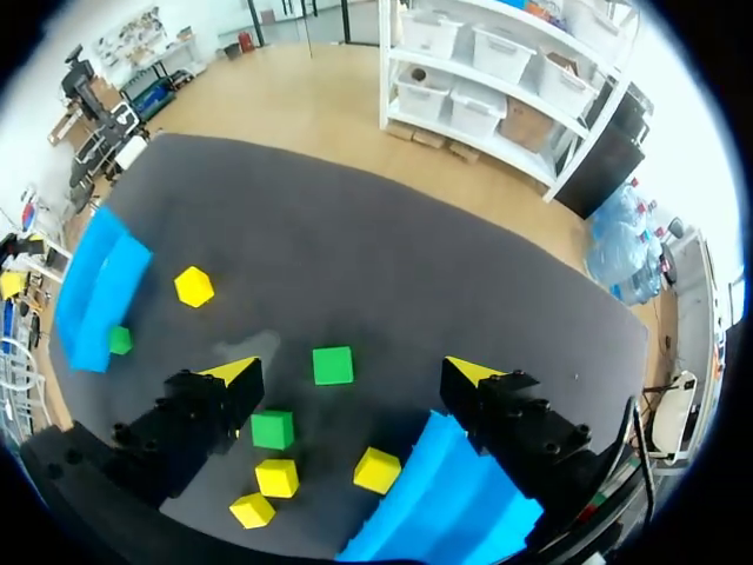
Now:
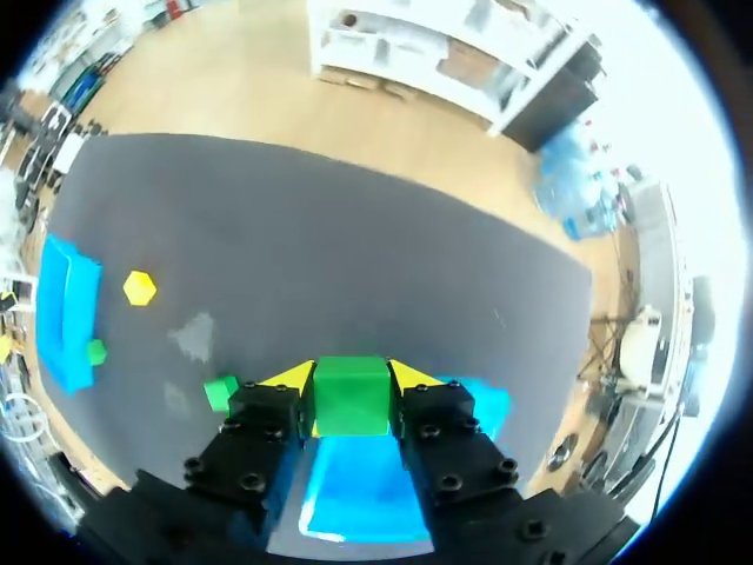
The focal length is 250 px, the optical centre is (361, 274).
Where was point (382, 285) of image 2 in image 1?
[477, 327]
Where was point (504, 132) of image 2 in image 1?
[558, 198]
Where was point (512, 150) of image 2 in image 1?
[566, 216]
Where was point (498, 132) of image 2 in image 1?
[553, 197]
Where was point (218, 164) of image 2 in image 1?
[309, 178]
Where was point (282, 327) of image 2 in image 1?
[363, 361]
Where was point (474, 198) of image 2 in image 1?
hidden
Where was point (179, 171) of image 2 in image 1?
[263, 177]
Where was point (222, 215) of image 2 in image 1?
[310, 230]
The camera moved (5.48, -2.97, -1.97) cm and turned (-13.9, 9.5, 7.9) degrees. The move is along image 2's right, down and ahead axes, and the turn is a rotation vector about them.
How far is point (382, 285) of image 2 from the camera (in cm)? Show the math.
In image 1: (477, 327)
Lens distortion: too large to triangulate
Depth ≈ 26.4 cm
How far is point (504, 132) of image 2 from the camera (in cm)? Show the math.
In image 1: (558, 198)
Lens distortion: too large to triangulate
Depth ≈ 111.3 cm
